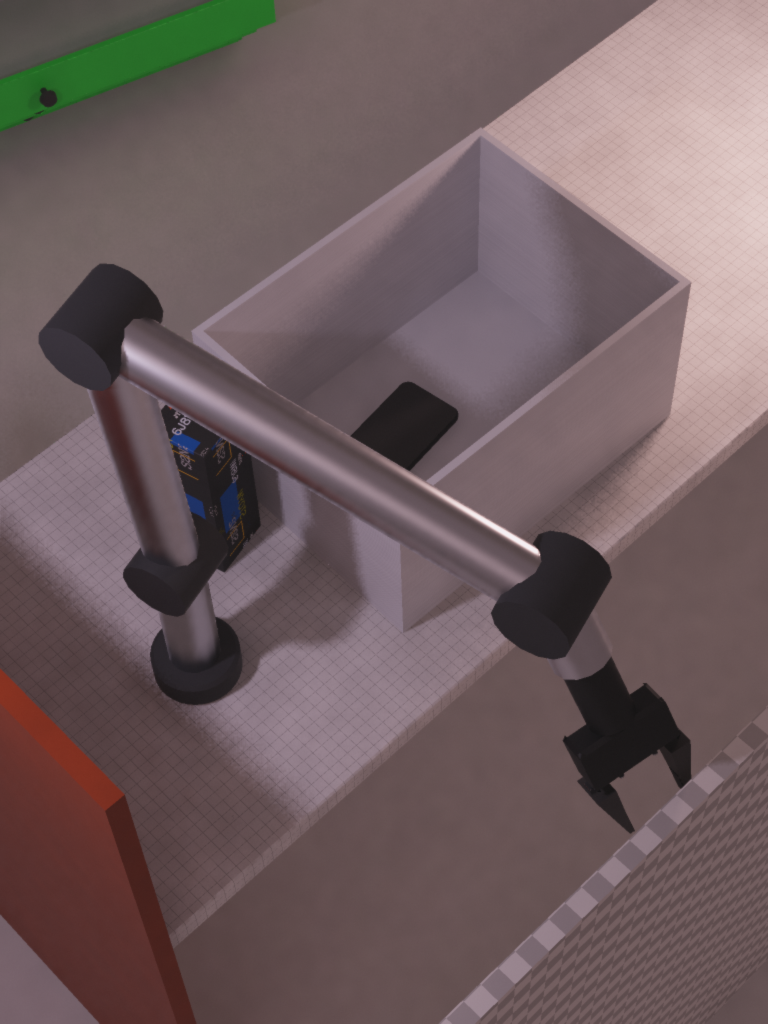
At what distance from the camera does the spot at (x=502, y=424) appear?

6.0 ft.

Estimate the camera's range to the spot at (x=486, y=315).

7.2 ft.

camera distance: the spot at (x=16, y=102) less than the spot at (x=86, y=600)?

No.

In terms of distance from the camera, does the spot at (x=515, y=504) exceed the spot at (x=224, y=287)?

No.

